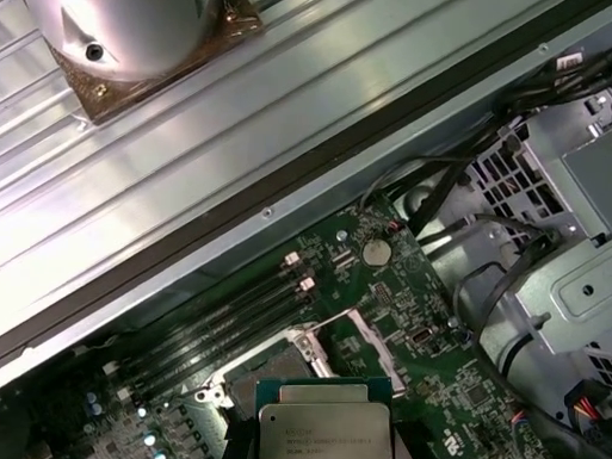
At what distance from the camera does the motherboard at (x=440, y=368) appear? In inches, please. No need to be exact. 13 in.
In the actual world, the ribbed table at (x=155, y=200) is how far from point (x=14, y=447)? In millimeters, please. 194 mm.
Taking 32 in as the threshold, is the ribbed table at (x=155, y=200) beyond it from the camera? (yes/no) No.
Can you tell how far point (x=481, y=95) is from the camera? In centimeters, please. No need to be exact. 20 cm.
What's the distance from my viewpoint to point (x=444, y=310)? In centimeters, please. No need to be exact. 34 cm.
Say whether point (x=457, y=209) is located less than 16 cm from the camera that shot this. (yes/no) No.
